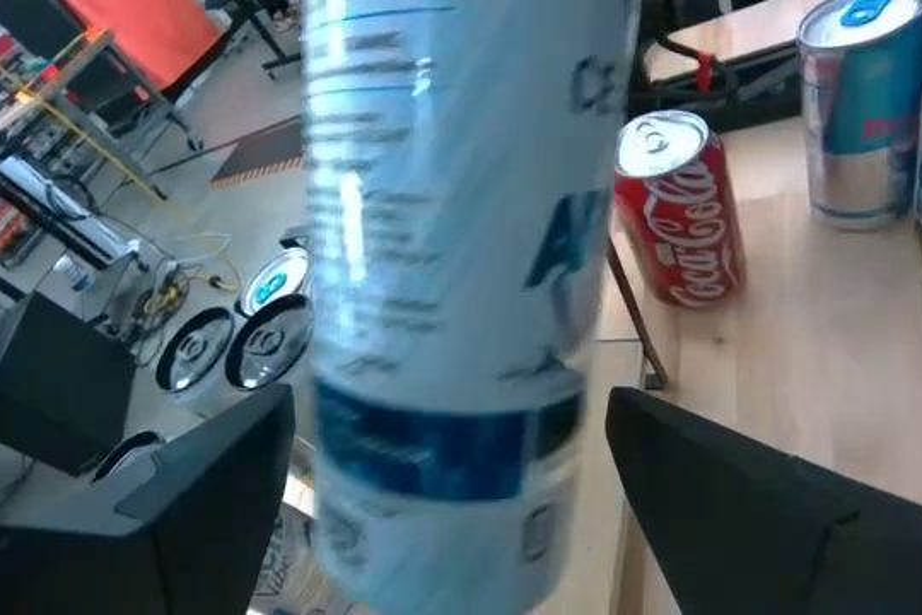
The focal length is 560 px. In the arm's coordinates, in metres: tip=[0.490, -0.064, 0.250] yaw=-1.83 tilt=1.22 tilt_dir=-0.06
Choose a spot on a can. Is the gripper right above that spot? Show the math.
Can: pixel (446, 257)
Going straight down, the gripper lands at: (452, 408)
Gap right in the image: about 0.015 m
Gap up in the image: about 0.002 m
Image right, in the arm's axes = (cos(yaw), sin(yaw)) = (cos(-1.83), sin(-1.83)) = (-0.256, -0.967)
Image up, in the arm's axes = (-sin(yaw), cos(yaw)) = (0.967, -0.256)
Move = gap right * image right + gap up * image up = 0.015 * (-0.256, -0.967) + 0.002 * (0.967, -0.256) = (-0.002, -0.015) m
Goal = tip + move = (0.490, -0.064) + (-0.002, -0.015) = (0.488, -0.079) m
Distance to move = sqrt((-0.002)^2 + (-0.015)^2) = 0.015 m
Lined up (within 0.02 m)? 0.015 < 0.02, so yes
